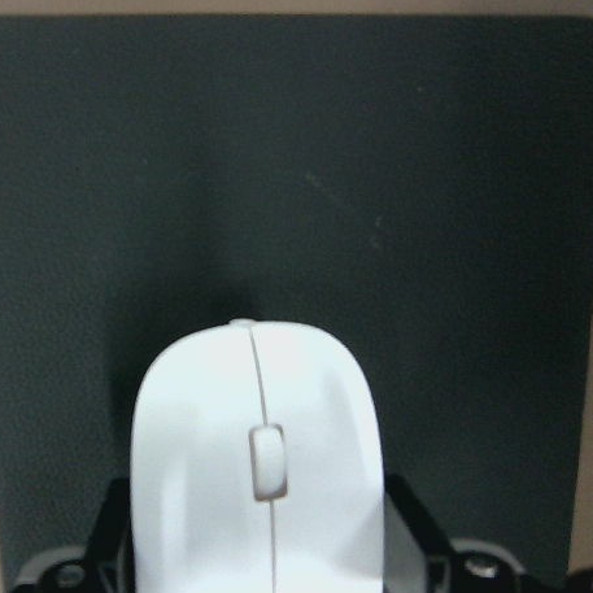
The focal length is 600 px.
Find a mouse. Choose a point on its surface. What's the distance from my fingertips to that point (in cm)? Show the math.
Where the fingertips would meet: at (255, 506), depth ~ 16.0 cm
Mouse: at (258, 484), depth ~ 13.0 cm
Ahead = object depth - fingertip depth = 13.0 - 16.0 = -3.0 cm
Right of the fingertips ~ -0.2 cm
Down from the fingertips ~ -1.6 cm
Distance = sqrt(ahead**2 + right**2 + down**2) = sqrt((-3.0)**2 + (-0.2)**2 + (-1.6)**2) = 3.4 cm
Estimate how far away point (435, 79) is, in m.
0.150
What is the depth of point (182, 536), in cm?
12.9
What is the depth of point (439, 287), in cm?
16.0
